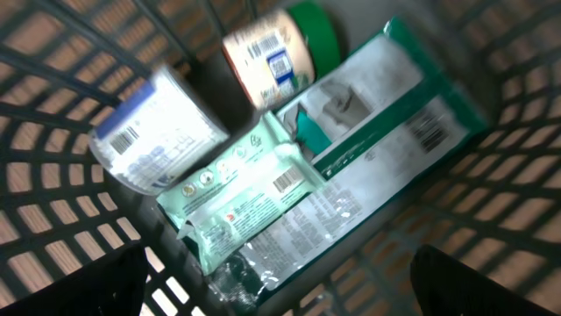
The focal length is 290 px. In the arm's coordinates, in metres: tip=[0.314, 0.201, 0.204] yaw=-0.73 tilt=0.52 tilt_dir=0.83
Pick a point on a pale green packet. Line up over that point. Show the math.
Pale green packet: at (267, 189)
Where the gripper would land: (279, 208)
Gap right in the picture ≈ -0.011 m
Gap up in the picture ≈ 0.017 m
Picture right, in the arm's axes = (cos(yaw), sin(yaw)) = (cos(-0.73), sin(-0.73)) = (0.745, -0.667)
Picture up, in the arm's axes = (-sin(yaw), cos(yaw)) = (0.667, 0.745)
Move = gap right * picture right + gap up * picture up = -0.011 * (0.745, -0.667) + 0.017 * (0.667, 0.745) = (0.003, 0.020) m
New position = tip + move = (0.314, 0.201) + (0.003, 0.020) = (0.317, 0.221) m
Length of the move = sqrt(0.003^2 + 0.020^2) = 0.02022 m
Lined up before moving (within 0.02 m)? 0.02022 >= 0.02, so no
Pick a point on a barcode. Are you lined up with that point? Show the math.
Barcode: at (427, 130)
Where the gripper would land: (279, 208)
Gap right in the picture ≈ 0.139 m
Gap up in the picture ≈ 0.073 m
Picture right, in the arm's axes = (cos(yaw), sin(yaw)) = (cos(-0.73), sin(-0.73)) = (0.745, -0.667)
Picture up, in the arm's axes = (-sin(yaw), cos(yaw)) = (0.667, 0.745)
Move = gap right * picture right + gap up * picture up = 0.139 * (0.745, -0.667) + 0.073 * (0.667, 0.745) = (0.152, -0.038) m
New position = tip + move = (0.314, 0.201) + (0.152, -0.038) = (0.466, 0.163) m
Length of the move = sqrt(0.152^2 + (-0.038)^2) = 0.157 m
Lined up (within 0.02 m)? 0.157 >= 0.02, so no
